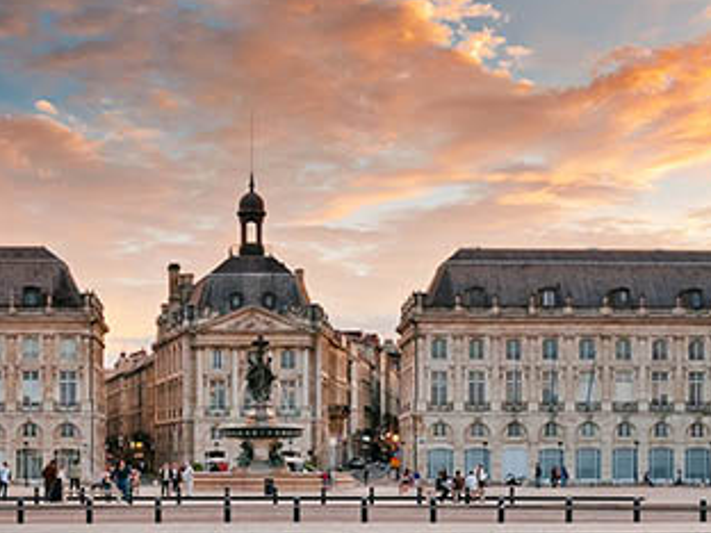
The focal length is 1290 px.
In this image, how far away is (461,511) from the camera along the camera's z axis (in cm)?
5177

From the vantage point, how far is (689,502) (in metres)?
63.8

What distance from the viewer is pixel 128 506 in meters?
51.6

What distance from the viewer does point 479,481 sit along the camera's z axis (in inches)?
2494

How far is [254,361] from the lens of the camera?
7357cm

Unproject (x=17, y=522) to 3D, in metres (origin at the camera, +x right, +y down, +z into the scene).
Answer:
(-11.24, 8.52, 41.80)

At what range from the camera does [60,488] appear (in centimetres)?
5360

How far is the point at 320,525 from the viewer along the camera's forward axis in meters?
42.0

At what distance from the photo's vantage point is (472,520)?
4556cm

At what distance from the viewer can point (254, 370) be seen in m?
68.1
